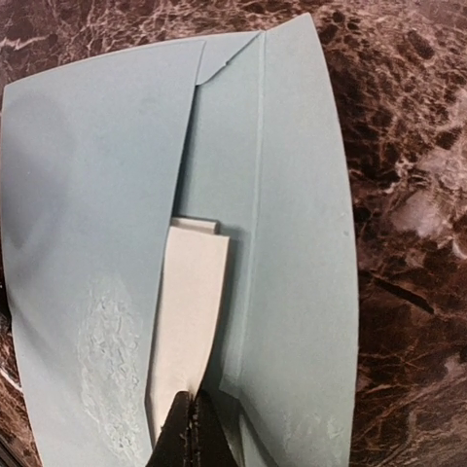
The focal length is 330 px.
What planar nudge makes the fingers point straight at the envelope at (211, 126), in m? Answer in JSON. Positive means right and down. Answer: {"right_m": 0.005, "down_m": -0.077}
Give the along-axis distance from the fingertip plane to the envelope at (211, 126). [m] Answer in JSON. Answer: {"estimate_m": 0.022}
